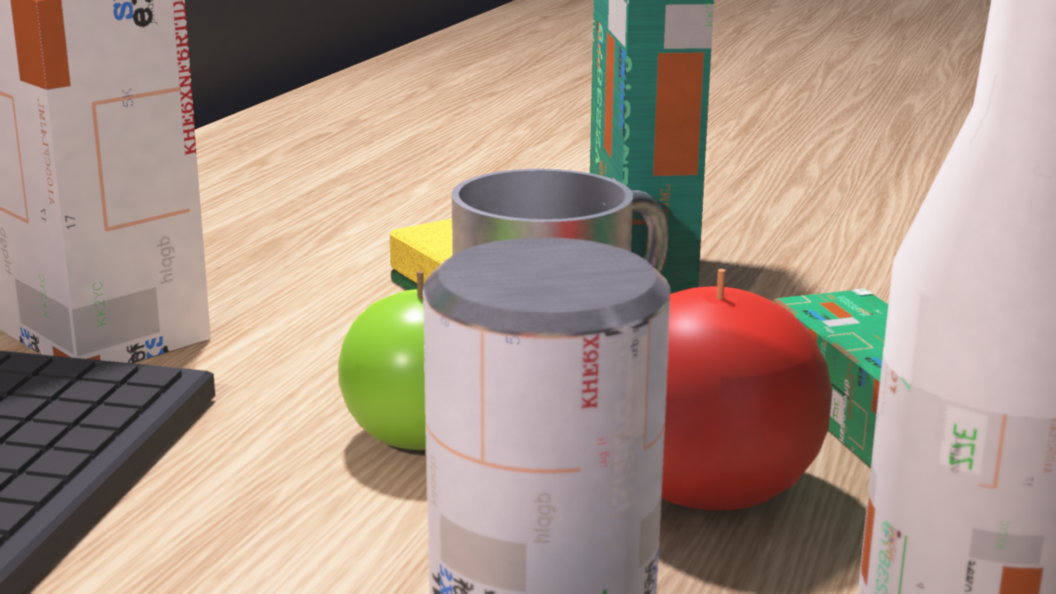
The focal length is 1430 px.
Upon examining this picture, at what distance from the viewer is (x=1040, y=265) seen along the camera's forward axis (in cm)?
30.9

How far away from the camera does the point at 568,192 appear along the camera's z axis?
0.63 m

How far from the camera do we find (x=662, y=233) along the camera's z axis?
646mm

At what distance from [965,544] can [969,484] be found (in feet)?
0.05

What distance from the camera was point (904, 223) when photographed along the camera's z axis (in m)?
0.82

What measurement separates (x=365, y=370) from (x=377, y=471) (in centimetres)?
4.0

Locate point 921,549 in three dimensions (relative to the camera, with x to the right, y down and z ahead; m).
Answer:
(0.094, 0.060, 0.340)

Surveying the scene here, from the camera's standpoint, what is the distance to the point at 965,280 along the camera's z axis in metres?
0.32

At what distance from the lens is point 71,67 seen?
567mm

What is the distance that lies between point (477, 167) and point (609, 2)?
10.49 inches

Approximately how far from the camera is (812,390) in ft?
1.57

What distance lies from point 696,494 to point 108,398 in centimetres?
23.1

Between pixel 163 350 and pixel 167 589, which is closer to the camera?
pixel 167 589

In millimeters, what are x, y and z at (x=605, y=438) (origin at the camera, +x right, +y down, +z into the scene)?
(20, 36, 366)

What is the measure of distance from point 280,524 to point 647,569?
15.7 centimetres

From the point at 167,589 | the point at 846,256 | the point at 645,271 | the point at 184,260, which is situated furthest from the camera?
the point at 846,256

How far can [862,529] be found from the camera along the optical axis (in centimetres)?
49.7

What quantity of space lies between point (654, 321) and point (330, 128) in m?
0.68

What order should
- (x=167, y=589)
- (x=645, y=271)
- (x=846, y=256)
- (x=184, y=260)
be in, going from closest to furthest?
1. (x=645, y=271)
2. (x=167, y=589)
3. (x=184, y=260)
4. (x=846, y=256)

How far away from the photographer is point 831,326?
57.3 centimetres

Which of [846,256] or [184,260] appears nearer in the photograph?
[184,260]

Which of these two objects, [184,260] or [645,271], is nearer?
[645,271]

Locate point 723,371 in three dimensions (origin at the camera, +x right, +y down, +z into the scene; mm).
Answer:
(64, 24, 468)
